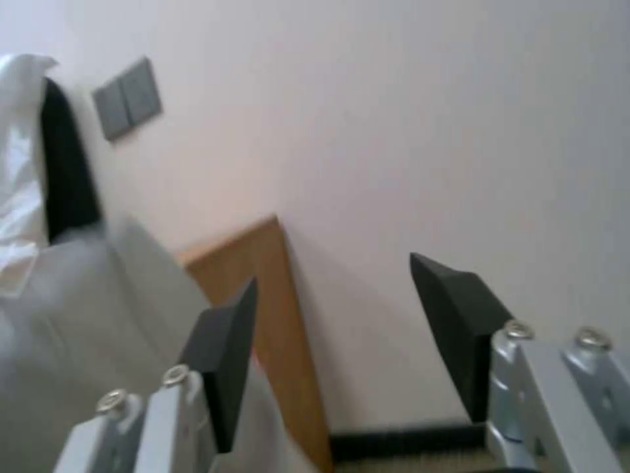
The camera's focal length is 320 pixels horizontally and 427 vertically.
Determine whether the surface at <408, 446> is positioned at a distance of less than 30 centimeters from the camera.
No.
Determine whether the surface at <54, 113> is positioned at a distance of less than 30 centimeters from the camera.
No.
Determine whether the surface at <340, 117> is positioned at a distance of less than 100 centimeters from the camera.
Yes.
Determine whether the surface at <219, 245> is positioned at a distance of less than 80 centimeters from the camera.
Yes.
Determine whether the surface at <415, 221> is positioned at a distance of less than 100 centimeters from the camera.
Yes.
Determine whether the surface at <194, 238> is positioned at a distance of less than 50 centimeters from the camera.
No.
